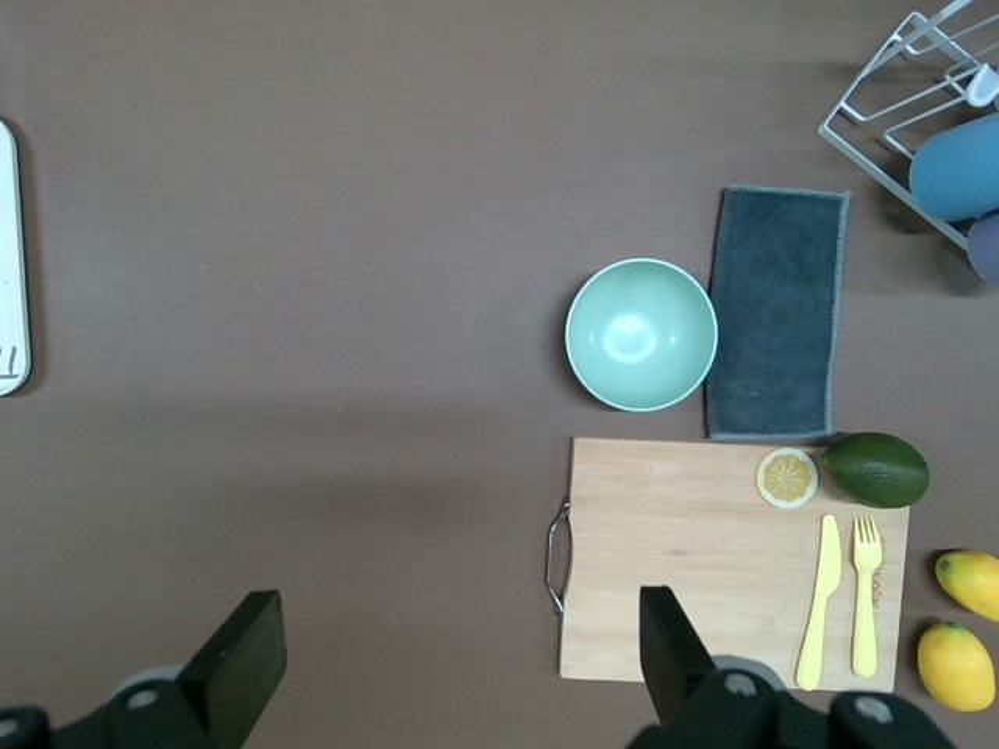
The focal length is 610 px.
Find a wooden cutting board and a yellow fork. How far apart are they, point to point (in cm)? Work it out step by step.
Wooden cutting board: at (667, 514), depth ≈ 57.6 cm
Yellow fork: at (865, 531), depth ≈ 57.6 cm
Gap in the image plane ≈ 19.3 cm
Depth gap = 57.6 − 57.6 = 0.0 cm
Distance = √(gap in the image plane² + depth gap²) = √(19.3² + 0.0²) = 19.3 cm
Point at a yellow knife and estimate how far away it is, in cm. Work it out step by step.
Location: (831, 557)
Edge pixels: (807, 690), (835, 521)
Apparent size = √((835 − 807)² + (690 − 521)²) = 171 px
True size ≈ 16.8 cm
Depth = focal length × true size / apparent size = 610 × 16.8 / 171 = 59.9 cm
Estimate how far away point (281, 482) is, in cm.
58.2
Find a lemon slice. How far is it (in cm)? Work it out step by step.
Location: (785, 475)
Edge pixels: (756, 478), (817, 478)
Apparent size = 817 − 756 = 61 px
True size ≈ 5.9 cm
Depth = focal length × true size / apparent size = 610 × 5.9 / 61 = 59.0 cm
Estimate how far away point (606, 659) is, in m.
0.581
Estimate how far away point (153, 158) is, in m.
0.567
